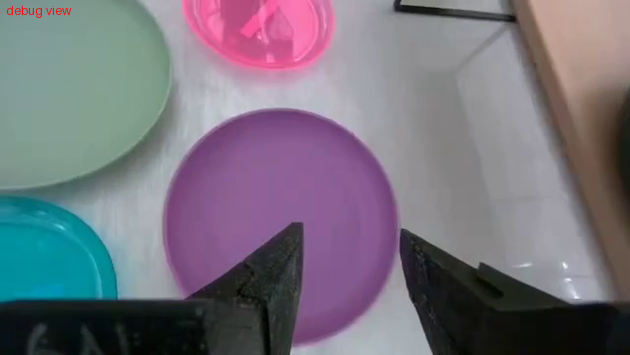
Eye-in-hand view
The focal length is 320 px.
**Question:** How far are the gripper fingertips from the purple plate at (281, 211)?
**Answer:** 0.176 meters

